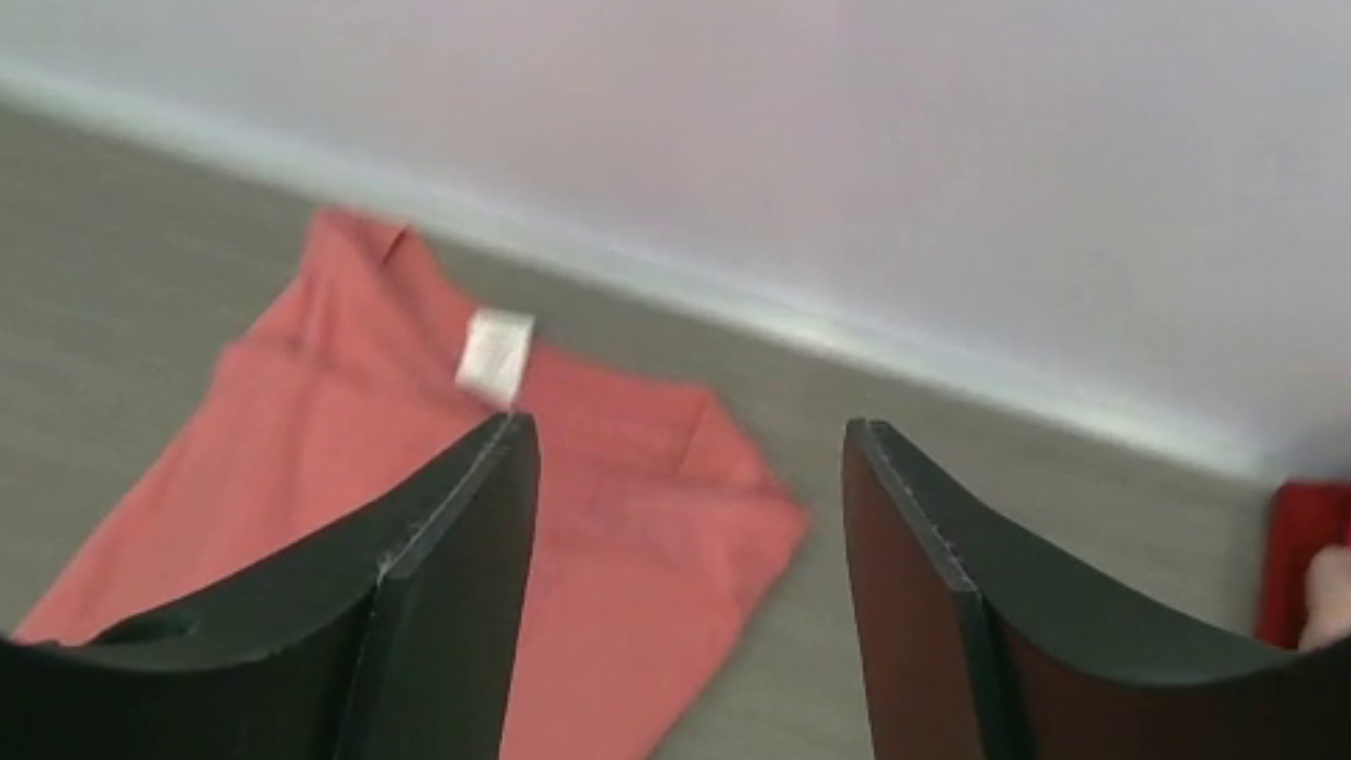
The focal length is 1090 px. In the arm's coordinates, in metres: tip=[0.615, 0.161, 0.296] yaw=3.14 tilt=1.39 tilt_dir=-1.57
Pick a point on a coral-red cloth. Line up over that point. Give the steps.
Coral-red cloth: at (672, 528)
Where the gripper would land: (699, 742)
Offset right in the image ≈ -0.011 m
Offset up in the image ≈ 0.078 m
Image right, in the arm's axes = (cos(yaw), sin(yaw)) = (cos(3.14), sin(3.14)) = (-1.000, 0.002)
Image up, in the arm's axes = (-sin(yaw), cos(yaw)) = (-0.002, -1.000)
Move = offset right * image right + offset up * image up = -0.011 * (-1.000, 0.002) + 0.078 * (-0.002, -1.000) = (0.011, -0.078) m
Target = tip + move = (0.615, 0.161) + (0.011, -0.078) = (0.626, 0.083) m
Distance to move = sqrt(0.011^2 + (-0.078)^2) = 0.079 m
Lined up before moving (within 0.02 m)? 0.079 >= 0.02, so no
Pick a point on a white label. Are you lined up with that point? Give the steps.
White label: at (497, 339)
Where the gripper would land: (699, 742)
Offset right in the image ≈ -0.086 m
Offset up in the image ≈ 0.158 m
Image right, in the arm's axes = (cos(yaw), sin(yaw)) = (cos(3.14), sin(3.14)) = (-1.000, 0.002)
Image up, in the arm's axes = (-sin(yaw), cos(yaw)) = (-0.002, -1.000)
Move = offset right * image right + offset up * image up = -0.086 * (-1.000, 0.002) + 0.158 * (-0.002, -1.000) = (0.086, -0.158) m
Target = tip + move = (0.615, 0.161) + (0.086, -0.158) = (0.701, 0.003) m
Distance to move = sqrt(0.086^2 + (-0.158)^2) = 0.180 m
Lined up (within 0.02 m)? 0.180 >= 0.02, so no
